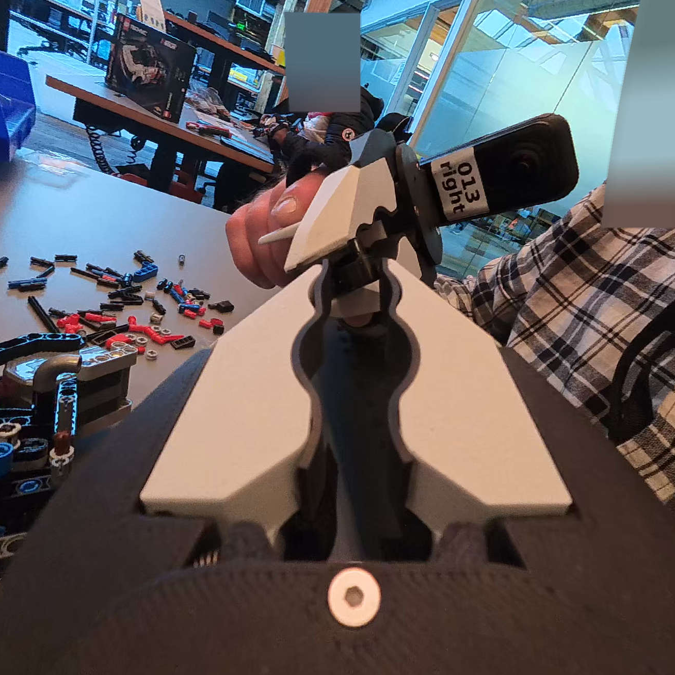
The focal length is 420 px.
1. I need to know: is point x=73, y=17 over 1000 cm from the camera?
no
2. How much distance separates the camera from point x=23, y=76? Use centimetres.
Close to 53.9 cm.
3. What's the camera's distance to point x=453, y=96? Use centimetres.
The depth is 370.7 cm.
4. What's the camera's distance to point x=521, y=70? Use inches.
It's roughly 123.3 in from the lens.
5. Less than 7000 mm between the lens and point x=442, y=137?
yes
